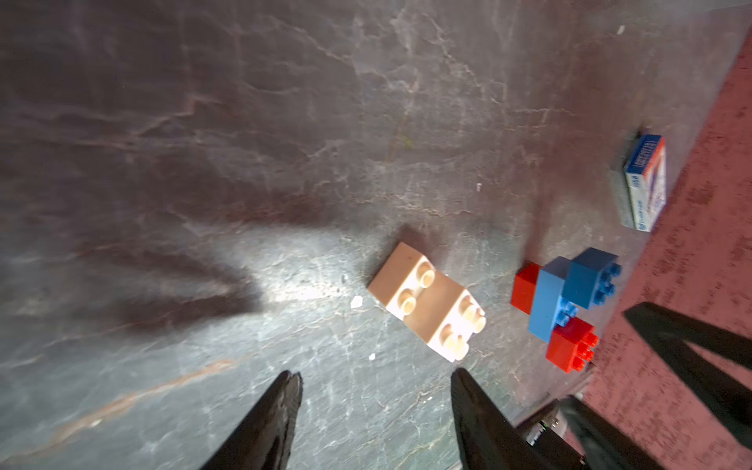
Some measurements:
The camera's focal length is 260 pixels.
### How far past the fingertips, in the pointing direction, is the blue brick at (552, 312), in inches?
About 4.2 in.

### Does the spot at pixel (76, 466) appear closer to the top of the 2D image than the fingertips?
No.

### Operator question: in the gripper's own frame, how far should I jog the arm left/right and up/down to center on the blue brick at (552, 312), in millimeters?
148 mm right / 65 mm down.

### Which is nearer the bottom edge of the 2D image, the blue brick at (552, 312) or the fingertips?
The fingertips.

